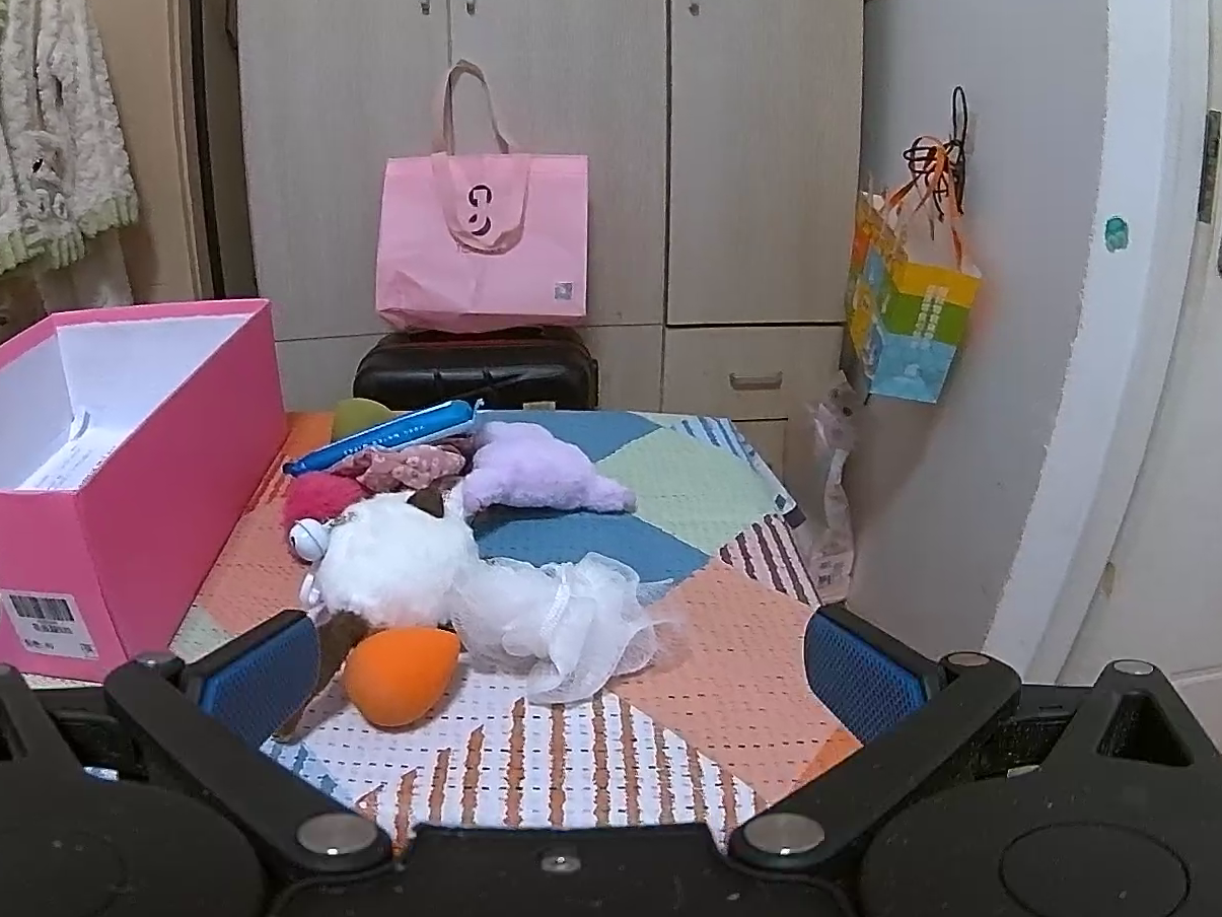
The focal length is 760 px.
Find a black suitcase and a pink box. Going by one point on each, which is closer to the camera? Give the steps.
Black suitcase: at (522, 366), depth ≈ 108.9 cm
Pink box: at (94, 416), depth ≈ 55.0 cm
Comparison: 55.0 < 108.9
Answer: pink box
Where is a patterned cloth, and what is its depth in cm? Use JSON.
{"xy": [714, 732], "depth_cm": 31.0}
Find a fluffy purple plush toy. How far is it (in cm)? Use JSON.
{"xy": [522, 467], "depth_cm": 45.0}
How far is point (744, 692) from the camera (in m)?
0.332
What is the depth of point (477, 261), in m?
1.095
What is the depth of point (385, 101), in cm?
109.7
